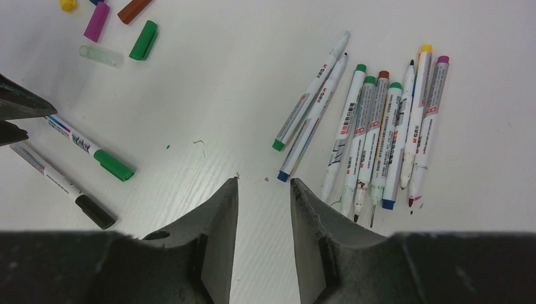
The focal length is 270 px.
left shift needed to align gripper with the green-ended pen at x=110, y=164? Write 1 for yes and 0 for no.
1
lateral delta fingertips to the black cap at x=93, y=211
left 15.8 centimetres
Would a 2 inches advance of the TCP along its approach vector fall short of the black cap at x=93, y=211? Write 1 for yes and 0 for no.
0
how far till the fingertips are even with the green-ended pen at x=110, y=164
approx. 7.1 centimetres
